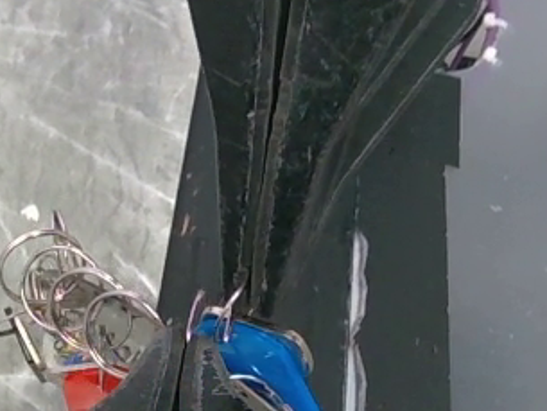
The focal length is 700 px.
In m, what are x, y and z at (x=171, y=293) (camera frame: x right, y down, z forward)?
(-0.052, 0.045, 0.353)

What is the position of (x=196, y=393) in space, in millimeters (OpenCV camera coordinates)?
(-12, 29, 105)

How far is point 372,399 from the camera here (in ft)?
1.132

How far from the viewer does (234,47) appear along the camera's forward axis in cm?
10.6

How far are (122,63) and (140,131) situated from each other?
0.047m

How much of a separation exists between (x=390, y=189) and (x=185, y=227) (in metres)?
0.118

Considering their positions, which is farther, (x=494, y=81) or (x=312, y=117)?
(x=494, y=81)

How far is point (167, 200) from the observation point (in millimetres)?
375

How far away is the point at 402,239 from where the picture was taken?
0.391m

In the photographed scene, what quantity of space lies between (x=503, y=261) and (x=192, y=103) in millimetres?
195

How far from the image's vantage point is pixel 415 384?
35.3cm

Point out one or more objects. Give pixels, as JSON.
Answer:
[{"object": "blue-headed key", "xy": [264, 368]}]

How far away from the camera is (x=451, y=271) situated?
38.8 centimetres

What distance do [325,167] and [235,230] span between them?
0.019m

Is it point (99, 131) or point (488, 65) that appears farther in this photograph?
point (488, 65)

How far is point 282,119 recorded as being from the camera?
0.359 ft

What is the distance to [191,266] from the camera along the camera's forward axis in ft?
1.188

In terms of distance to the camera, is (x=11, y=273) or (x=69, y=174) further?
(x=69, y=174)
